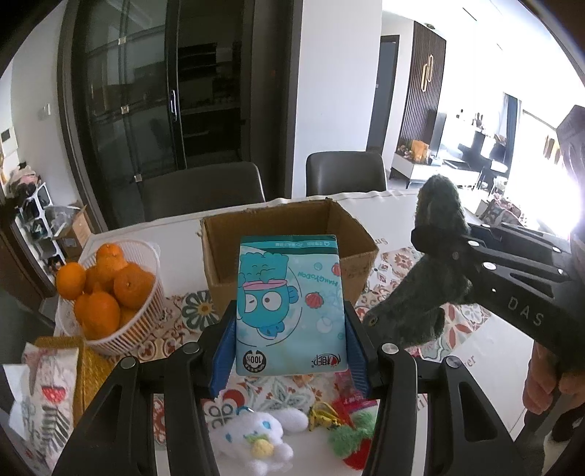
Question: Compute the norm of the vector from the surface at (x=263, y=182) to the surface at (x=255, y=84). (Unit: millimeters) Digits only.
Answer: 796

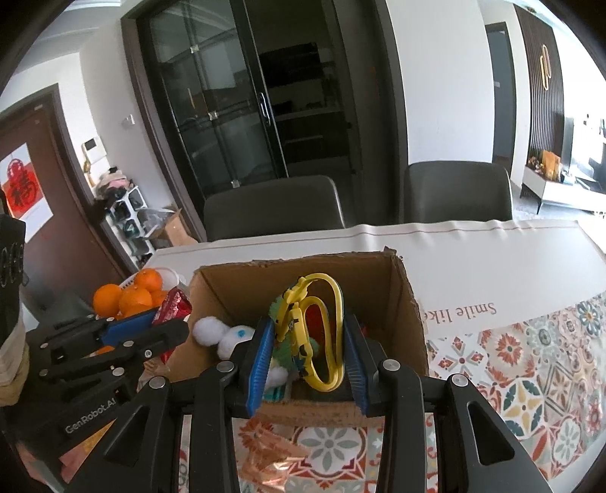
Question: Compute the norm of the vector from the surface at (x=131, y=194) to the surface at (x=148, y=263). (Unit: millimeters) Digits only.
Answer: 1169

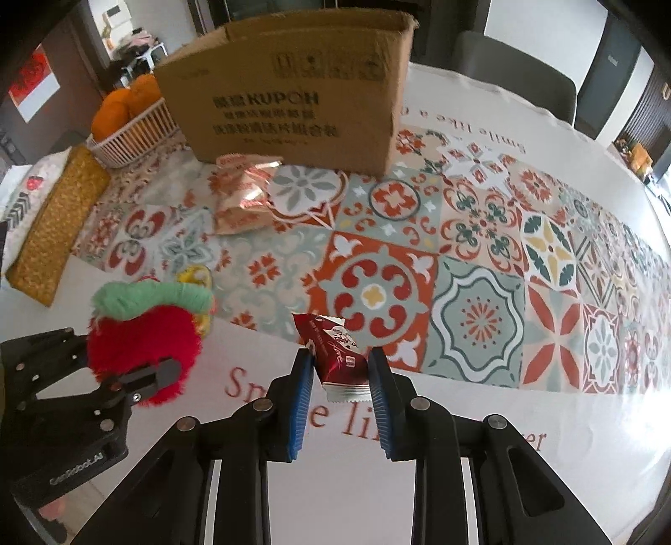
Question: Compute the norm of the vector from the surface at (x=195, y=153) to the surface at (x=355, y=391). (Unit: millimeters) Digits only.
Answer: 305

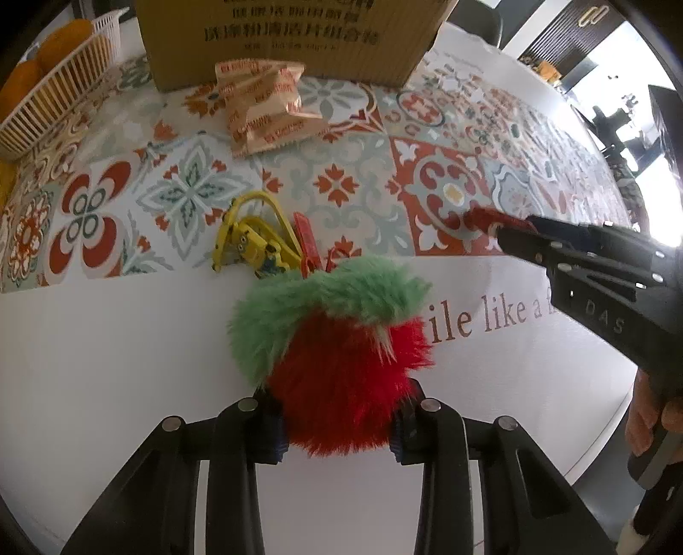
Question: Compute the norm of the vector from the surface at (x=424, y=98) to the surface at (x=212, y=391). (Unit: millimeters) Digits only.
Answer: 296

